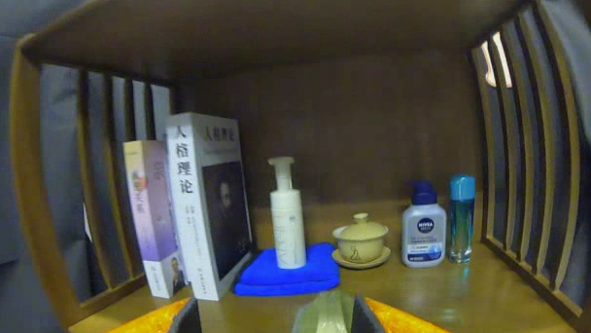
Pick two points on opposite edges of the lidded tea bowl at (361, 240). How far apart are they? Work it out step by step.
True size ≈ 7.1 cm
Opposite edges: (335, 241), (385, 241)
Size in the image = 385 - 335 = 50 px
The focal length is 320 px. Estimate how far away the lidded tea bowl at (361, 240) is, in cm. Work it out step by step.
Depth = focal length · true size / size in the image = 320 · 7.1 / 50 = 45.4 cm
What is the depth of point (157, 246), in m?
0.381
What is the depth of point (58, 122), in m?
0.765
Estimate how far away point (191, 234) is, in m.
0.374
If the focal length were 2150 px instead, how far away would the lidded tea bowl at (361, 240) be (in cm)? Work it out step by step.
Depth = focal length · true size / size in the image = 2150 · 7.1 / 50 = 305.3 cm
